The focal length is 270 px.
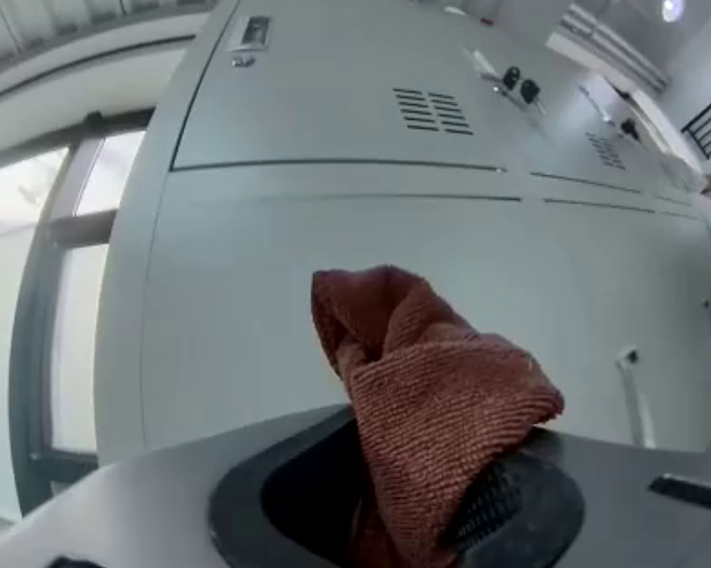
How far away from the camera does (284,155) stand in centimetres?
17.1

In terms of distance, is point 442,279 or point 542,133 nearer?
point 442,279

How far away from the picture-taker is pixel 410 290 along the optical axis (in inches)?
4.17

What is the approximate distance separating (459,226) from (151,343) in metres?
0.19

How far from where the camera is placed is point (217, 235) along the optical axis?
0.475ft

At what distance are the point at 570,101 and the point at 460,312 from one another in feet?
1.49

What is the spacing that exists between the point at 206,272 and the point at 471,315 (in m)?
0.15

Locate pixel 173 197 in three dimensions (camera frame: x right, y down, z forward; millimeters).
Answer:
(-111, -51, 148)

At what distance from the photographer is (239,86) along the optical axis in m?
0.19

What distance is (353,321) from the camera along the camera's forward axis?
0.10 meters

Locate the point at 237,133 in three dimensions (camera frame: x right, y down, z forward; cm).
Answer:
(-8.5, -10.5, 17.2)

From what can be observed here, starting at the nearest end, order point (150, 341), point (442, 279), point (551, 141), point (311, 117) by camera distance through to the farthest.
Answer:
point (150, 341) < point (442, 279) < point (311, 117) < point (551, 141)

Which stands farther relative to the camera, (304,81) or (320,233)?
(304,81)

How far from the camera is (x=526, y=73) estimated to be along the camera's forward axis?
31.3 centimetres

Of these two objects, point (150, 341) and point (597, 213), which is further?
point (597, 213)

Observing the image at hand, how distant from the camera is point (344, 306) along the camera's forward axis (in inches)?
4.21

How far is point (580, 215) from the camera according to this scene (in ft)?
0.68

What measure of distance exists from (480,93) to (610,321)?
0.27 m

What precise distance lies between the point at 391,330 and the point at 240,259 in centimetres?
9.1

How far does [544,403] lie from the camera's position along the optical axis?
0.07 meters

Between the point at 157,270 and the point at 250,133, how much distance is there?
11.1 cm

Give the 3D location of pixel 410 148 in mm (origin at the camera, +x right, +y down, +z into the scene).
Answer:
(40, -104, 192)

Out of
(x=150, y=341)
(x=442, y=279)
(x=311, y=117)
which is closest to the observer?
(x=150, y=341)
